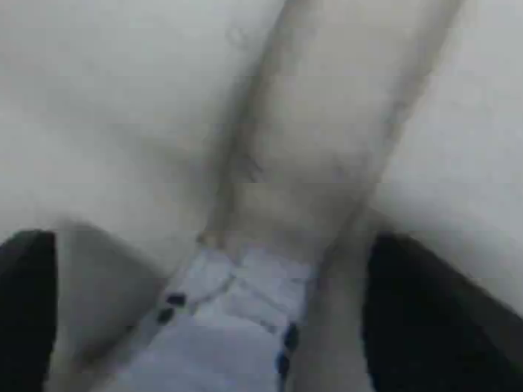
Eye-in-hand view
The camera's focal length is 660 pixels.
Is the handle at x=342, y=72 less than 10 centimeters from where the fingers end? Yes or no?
yes
